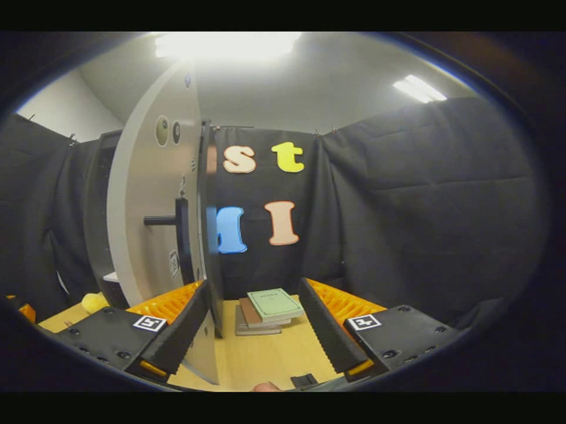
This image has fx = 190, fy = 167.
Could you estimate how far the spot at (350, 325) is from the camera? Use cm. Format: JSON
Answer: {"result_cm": 7.4}
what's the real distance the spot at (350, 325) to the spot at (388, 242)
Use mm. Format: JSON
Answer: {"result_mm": 921}
